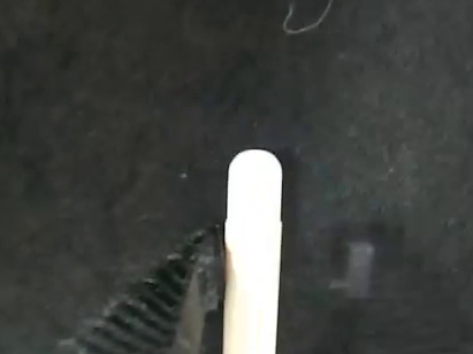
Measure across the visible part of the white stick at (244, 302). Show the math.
Real size ≈ 1.3 cm
Opposite edges: (223, 302), (277, 303)
Apparent size = √((277 - 223)² + (303 - 302)²) = 54 px
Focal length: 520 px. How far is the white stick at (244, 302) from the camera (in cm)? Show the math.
Distance from the camera = focal length · real size / apparent size = 520 · 1.3 / 54 = 12.5 cm
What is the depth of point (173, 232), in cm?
12.5
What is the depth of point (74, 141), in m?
0.12
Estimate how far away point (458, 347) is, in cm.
9.4
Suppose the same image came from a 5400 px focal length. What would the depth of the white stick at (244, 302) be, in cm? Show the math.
Distance from the camera = focal length · real size / apparent size = 5400 · 1.3 / 54 = 130.0 cm
